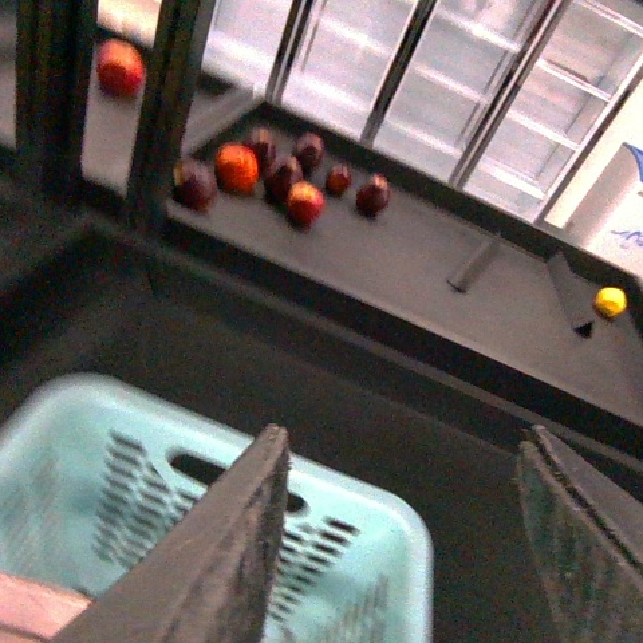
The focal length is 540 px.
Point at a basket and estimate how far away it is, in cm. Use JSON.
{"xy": [83, 481], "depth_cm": 40.1}
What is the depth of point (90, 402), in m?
0.372
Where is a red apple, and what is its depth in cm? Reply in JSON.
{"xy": [304, 197], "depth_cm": 116.7}
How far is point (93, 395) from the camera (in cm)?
37.2
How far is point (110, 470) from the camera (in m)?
0.402
